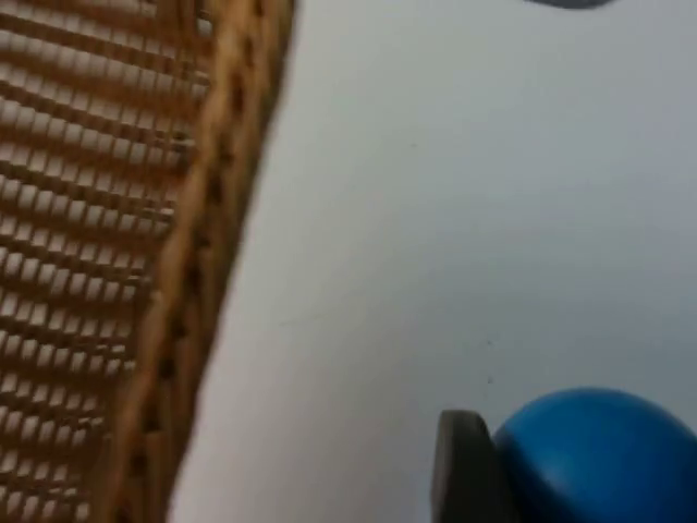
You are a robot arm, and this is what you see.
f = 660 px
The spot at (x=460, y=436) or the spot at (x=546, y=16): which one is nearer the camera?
The spot at (x=460, y=436).

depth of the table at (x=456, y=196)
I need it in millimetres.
393 millimetres.

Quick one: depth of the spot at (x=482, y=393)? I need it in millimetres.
361 millimetres.

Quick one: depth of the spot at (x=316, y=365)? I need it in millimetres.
368 millimetres.

